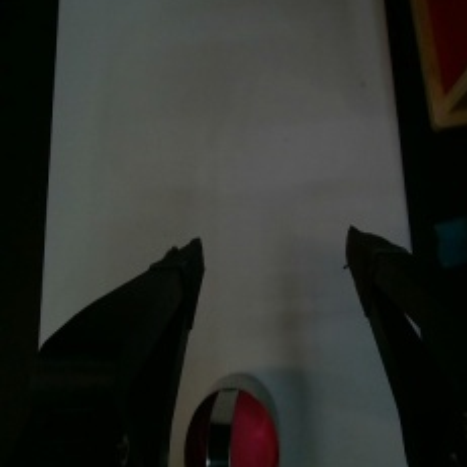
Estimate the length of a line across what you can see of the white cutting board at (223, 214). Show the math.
True size ≈ 25.2 cm
Edge pixels: (49, 214), (405, 214)
Size in pixels = 405 − 49 = 356 px
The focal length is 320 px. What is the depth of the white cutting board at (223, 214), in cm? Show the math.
Distance from the camera = focal length × true size / size in pixels = 320 × 25.2 / 356 = 22.7 cm
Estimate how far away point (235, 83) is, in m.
0.23
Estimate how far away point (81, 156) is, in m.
0.23
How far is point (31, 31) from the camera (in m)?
0.25
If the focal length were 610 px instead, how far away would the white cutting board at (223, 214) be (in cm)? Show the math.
Distance from the camera = focal length × true size / size in pixels = 610 × 25.2 / 356 = 43.2 cm
